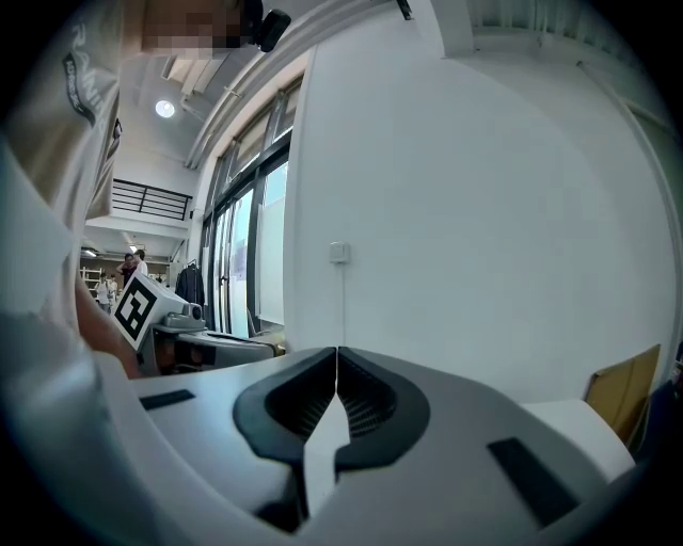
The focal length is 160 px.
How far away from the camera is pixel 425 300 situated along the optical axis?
495 mm

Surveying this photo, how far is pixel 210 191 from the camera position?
3158 millimetres

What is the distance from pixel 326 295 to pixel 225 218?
2.567 meters

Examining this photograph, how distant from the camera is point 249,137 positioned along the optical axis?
2.452 metres

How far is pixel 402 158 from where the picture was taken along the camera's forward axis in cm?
54.4

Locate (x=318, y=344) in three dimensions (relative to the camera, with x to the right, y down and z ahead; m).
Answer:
(-0.115, 0.348, 0.717)

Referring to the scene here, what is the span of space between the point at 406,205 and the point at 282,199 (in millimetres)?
1314

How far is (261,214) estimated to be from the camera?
1653 millimetres

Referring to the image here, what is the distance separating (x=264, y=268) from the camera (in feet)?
5.084

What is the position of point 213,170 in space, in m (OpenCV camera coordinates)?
(-3.482, -2.745, 3.227)

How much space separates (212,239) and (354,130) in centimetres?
309.6

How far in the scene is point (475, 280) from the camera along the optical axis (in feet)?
1.355

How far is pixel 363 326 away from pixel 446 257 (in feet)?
1.289

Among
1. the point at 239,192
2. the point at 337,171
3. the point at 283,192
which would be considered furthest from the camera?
the point at 239,192

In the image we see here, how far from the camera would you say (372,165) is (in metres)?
0.613

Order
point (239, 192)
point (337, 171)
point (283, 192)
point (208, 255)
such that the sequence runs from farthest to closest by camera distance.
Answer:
1. point (208, 255)
2. point (239, 192)
3. point (283, 192)
4. point (337, 171)

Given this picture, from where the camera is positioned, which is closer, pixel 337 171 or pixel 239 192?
pixel 337 171

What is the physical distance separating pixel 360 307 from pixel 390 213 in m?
0.379

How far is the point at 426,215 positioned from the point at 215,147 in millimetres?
5258

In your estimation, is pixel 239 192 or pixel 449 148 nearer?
pixel 449 148

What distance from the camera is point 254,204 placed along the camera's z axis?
1625mm

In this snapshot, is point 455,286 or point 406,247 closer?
point 455,286

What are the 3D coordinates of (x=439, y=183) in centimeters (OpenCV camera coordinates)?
(33.7, -30.8, 47.5)
